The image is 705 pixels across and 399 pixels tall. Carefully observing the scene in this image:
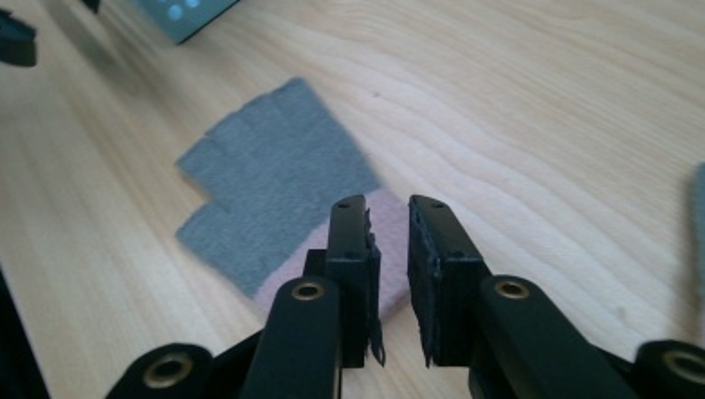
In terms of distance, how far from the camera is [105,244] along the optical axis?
0.741ft

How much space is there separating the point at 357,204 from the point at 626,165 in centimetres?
16.1

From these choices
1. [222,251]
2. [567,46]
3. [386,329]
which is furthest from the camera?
[567,46]

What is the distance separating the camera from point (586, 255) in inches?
6.89

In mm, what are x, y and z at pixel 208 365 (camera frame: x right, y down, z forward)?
(-21, 24, 56)

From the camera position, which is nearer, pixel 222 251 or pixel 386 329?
pixel 386 329

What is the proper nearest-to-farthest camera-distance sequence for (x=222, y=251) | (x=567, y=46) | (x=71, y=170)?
(x=222, y=251) < (x=567, y=46) < (x=71, y=170)

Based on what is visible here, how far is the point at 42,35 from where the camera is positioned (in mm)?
330

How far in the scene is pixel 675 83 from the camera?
0.669 feet

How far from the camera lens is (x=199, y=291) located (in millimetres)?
202

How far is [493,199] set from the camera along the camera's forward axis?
194 mm

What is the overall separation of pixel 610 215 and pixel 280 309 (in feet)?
0.579

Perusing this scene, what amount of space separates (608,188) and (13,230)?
13.39 inches

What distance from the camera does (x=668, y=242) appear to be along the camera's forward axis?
0.171 m

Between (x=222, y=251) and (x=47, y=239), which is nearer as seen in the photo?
(x=222, y=251)

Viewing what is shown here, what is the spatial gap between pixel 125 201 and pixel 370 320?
0.214 meters

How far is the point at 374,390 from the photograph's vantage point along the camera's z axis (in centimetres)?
16.7

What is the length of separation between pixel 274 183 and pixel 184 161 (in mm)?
62

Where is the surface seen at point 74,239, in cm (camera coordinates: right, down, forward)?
(-16.5, 2.4, 23.2)

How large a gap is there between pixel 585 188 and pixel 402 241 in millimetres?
93

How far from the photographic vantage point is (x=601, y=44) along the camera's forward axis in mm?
223

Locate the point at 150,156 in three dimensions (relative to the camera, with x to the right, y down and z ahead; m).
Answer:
(-0.128, -0.028, 0.249)

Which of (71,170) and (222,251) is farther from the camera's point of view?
(71,170)
